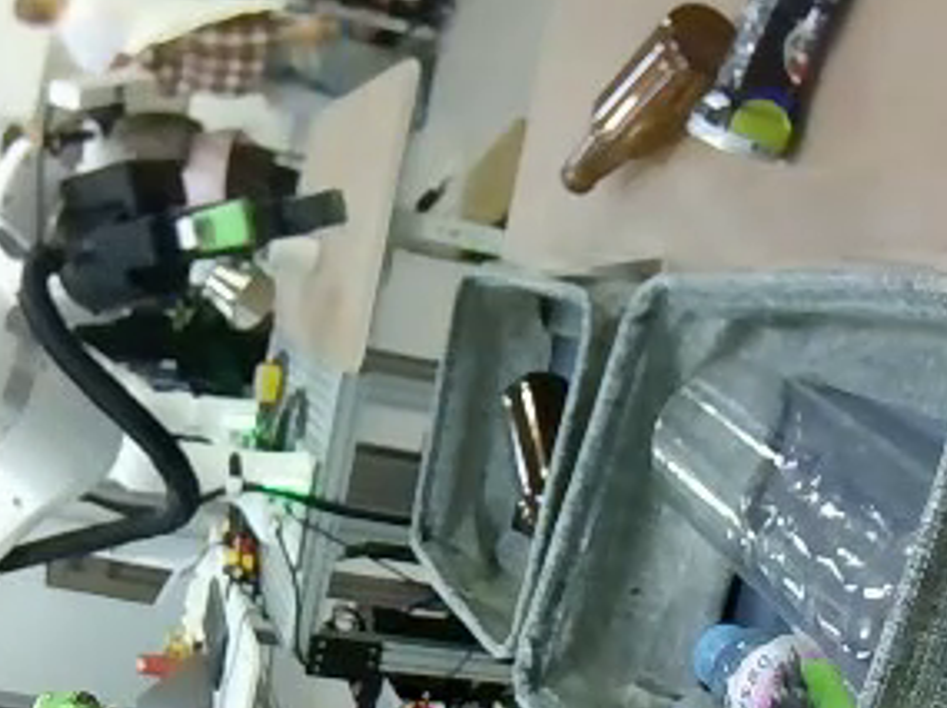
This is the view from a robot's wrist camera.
Question: The brown bottle at [649, 98] would linger in the frame longest under a pan in which direction, right or left?
Answer: Right.

Question: A crop window starts centred on the image; to move it farther from the brown bottle at [649, 98], should it slide right or left?
Answer: Left.

